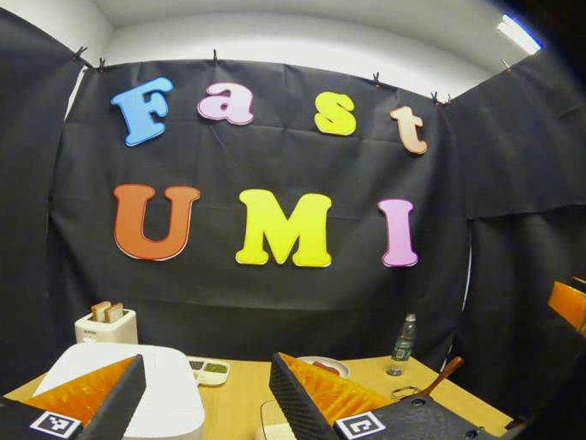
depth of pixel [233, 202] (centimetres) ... 96
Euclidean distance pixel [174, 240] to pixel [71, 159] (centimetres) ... 57
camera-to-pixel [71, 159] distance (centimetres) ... 76
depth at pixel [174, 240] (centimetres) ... 87
